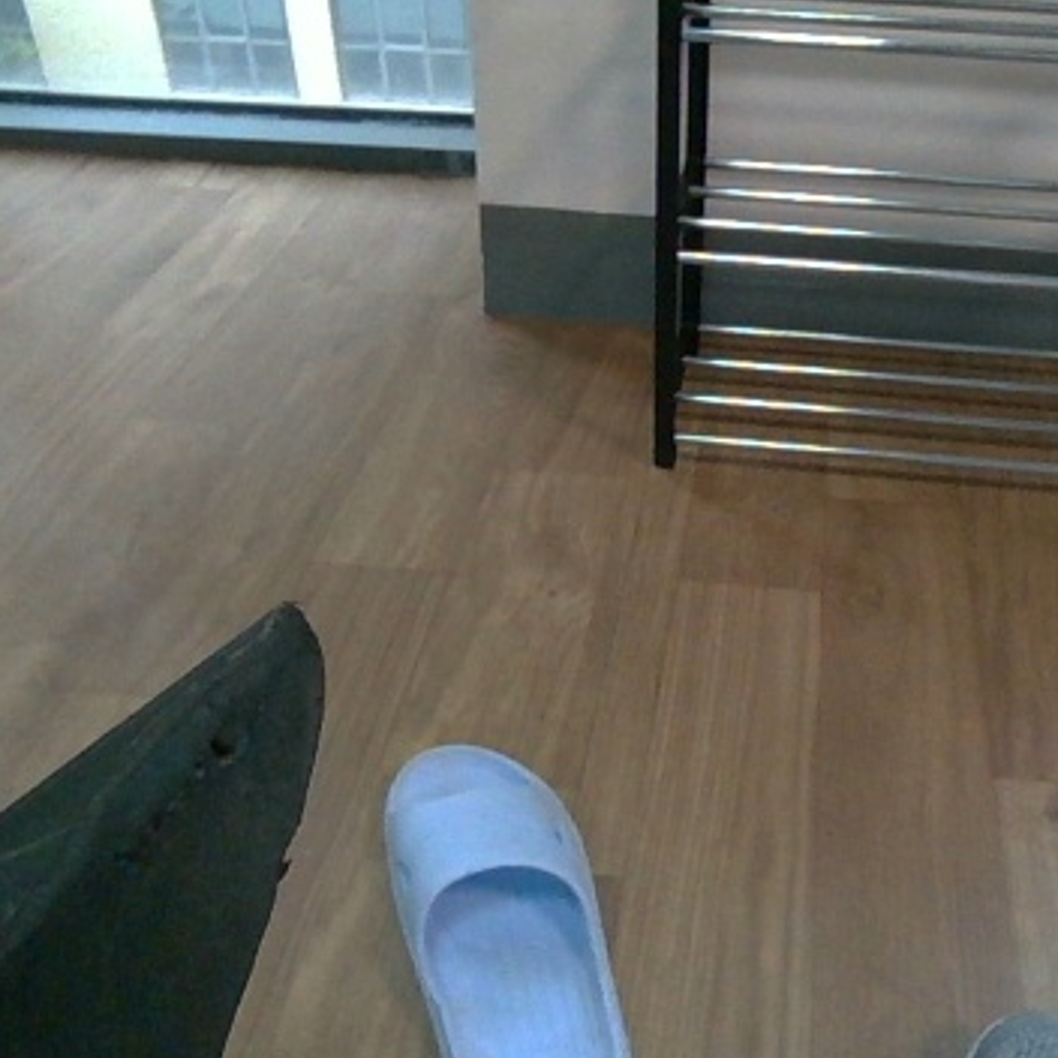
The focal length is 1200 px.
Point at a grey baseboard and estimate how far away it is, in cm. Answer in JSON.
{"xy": [554, 259], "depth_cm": 111.6}
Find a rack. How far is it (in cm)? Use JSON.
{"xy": [746, 392], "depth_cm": 103.9}
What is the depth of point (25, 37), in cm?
159.3
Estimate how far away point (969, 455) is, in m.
0.955
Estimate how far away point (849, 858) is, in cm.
65.6
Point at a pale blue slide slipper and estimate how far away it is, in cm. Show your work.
Position in the image: (494, 888)
Edge pixels: (409, 950), (597, 910)
Span in the image = √((597 - 409)² + (950 - 910)²) = 192 px
Real span ≈ 9.4 cm
Distance = focal length · real span / span in the image = 1200 · 9.4 / 192 = 58.8 cm
